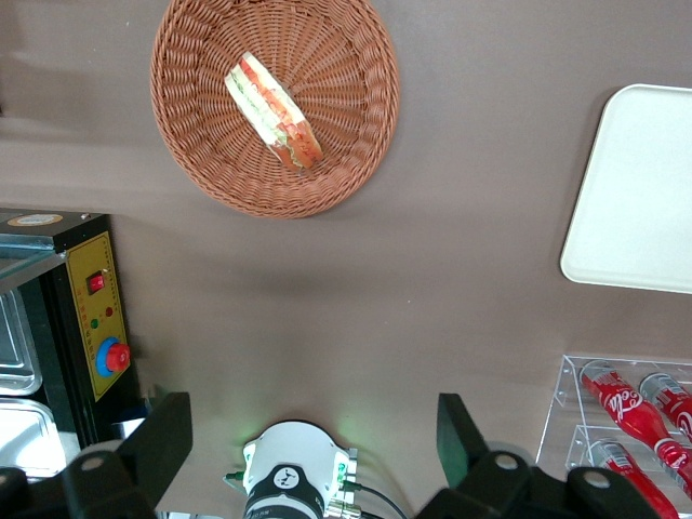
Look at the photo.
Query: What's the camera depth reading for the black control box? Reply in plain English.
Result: Close to 571 mm.
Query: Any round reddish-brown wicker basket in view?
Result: Yes
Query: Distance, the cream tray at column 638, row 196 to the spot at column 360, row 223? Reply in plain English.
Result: It comes to 377 mm.
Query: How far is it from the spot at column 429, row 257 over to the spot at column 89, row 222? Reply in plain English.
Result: It's about 473 mm.
